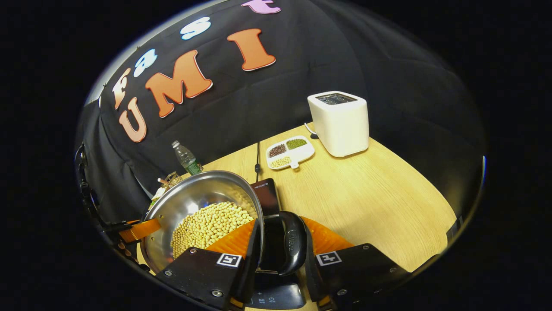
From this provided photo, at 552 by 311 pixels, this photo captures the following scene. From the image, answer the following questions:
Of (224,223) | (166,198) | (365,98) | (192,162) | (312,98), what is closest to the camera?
(224,223)

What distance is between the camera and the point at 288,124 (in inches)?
25.90

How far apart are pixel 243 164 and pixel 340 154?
33.9 cm

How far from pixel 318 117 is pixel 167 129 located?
2.386 ft

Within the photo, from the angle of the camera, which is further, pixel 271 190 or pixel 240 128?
pixel 240 128

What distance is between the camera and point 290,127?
0.668 meters

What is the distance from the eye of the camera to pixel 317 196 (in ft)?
0.907

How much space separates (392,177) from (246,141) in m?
0.624

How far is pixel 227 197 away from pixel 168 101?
0.648 meters

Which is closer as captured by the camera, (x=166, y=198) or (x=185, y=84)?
(x=166, y=198)

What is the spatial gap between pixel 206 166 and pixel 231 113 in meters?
0.318

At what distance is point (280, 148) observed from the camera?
47.3 cm

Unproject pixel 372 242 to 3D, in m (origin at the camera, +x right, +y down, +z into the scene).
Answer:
(0.155, 0.156, 0.141)

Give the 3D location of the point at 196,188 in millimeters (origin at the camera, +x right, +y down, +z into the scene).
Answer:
(-166, 69, 243)

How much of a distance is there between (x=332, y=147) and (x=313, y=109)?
13.8 centimetres

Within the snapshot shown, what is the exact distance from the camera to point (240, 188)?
0.620 ft

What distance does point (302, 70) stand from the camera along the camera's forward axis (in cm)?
50.6

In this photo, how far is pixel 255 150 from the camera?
56.0 centimetres

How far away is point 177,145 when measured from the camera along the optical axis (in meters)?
0.395

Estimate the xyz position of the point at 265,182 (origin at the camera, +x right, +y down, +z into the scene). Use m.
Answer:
(-0.026, 0.062, 0.307)

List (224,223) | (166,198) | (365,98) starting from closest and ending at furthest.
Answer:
1. (224,223)
2. (166,198)
3. (365,98)

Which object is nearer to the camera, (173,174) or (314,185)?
(314,185)

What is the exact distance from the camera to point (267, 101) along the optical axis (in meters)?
0.578
